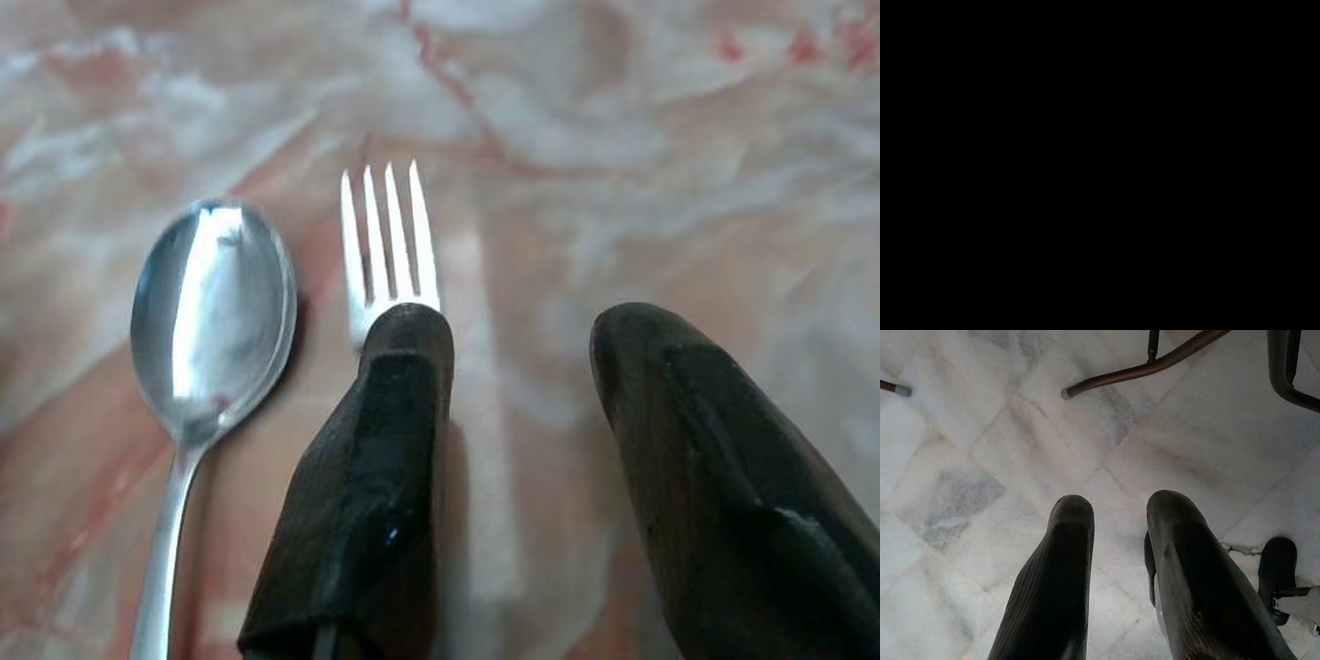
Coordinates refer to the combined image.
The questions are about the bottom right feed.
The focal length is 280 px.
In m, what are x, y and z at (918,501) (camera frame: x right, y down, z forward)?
(-0.459, 0.019, 0.693)

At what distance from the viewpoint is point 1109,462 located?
25.53 inches

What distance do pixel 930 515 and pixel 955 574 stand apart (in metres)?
0.157

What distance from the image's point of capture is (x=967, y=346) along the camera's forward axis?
675 millimetres

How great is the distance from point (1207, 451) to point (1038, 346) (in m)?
0.464

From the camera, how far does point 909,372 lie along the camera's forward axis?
68.9 cm

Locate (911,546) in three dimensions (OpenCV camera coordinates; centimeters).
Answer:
(-47.7, 13.1, 69.8)

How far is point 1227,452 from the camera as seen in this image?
0.622 meters

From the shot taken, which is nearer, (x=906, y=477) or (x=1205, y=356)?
(x=1205, y=356)

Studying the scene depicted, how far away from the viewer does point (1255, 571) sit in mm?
621

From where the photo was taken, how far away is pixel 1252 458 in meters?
0.617

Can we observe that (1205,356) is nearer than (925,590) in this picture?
Yes

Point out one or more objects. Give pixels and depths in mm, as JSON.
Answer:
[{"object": "floor", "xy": [984, 433], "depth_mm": 674}]

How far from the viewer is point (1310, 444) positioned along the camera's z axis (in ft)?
1.987

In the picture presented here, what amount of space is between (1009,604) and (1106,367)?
0.663 metres

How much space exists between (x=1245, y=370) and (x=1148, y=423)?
240 millimetres

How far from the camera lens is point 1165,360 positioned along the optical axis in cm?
48.5
